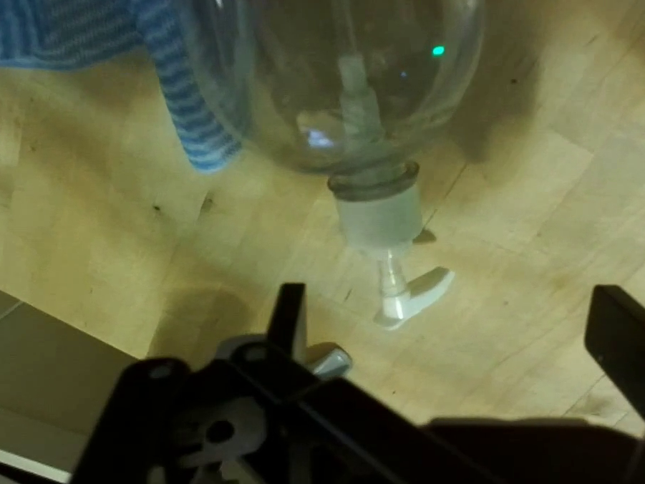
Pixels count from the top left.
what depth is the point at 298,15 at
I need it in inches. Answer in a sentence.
Seen from the camera, the point at 298,15 lies at a depth of 6.3 in.
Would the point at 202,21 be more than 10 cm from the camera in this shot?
Yes
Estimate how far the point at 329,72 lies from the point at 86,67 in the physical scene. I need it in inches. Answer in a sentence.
A string stretched from the point at 86,67 to the point at 329,72 would measure 5.3 in.
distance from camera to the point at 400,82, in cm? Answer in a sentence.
The distance from the camera to the point at 400,82 is 17.8 cm.
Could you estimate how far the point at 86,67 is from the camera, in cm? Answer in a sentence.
Relative to the camera, the point at 86,67 sits at a depth of 24.4 cm.
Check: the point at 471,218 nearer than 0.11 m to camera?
No
